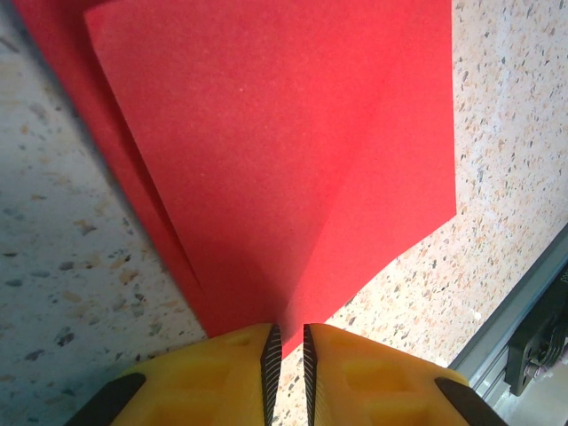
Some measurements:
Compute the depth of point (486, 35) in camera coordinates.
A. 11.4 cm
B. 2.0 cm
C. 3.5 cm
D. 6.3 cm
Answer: A
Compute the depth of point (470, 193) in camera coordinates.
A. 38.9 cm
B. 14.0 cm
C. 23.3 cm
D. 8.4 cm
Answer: B
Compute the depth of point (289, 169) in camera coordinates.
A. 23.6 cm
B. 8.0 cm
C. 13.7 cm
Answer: B
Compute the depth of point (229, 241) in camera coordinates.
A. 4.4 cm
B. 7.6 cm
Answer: B
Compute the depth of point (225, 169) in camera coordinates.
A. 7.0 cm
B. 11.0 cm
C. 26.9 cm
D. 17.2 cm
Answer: A
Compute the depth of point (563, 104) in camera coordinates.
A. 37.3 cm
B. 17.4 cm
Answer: B
